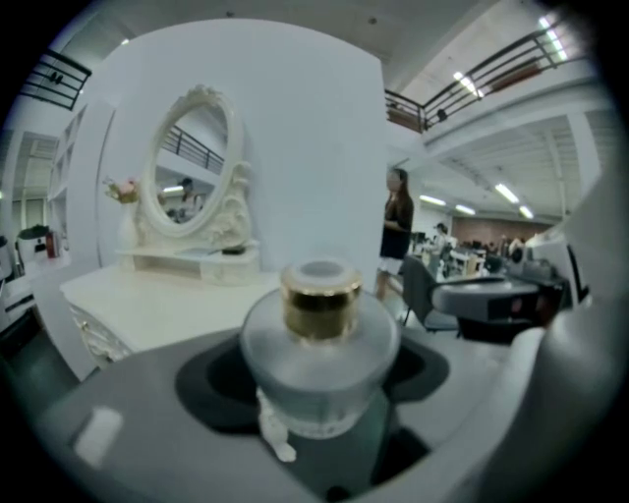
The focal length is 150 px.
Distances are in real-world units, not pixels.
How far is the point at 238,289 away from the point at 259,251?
0.204 meters

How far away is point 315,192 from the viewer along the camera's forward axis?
1.897 ft

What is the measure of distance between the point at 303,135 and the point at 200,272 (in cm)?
66.9

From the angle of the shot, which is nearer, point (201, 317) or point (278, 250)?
point (201, 317)

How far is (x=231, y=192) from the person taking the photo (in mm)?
482

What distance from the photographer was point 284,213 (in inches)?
22.85

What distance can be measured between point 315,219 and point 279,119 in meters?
0.470

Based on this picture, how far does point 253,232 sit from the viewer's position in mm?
578

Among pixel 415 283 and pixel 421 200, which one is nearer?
pixel 415 283

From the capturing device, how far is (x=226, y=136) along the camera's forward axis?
0.461 m

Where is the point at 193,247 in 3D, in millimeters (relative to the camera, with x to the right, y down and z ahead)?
(-500, -20, 506)

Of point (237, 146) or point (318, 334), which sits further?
point (237, 146)

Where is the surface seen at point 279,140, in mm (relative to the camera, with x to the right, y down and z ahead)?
(-147, -458, 519)

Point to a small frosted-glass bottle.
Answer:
(320, 350)

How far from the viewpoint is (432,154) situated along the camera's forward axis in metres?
1.961

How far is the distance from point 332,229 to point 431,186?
15.673 feet

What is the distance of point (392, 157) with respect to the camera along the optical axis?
2589mm

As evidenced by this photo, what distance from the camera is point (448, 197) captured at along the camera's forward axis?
3.604 m
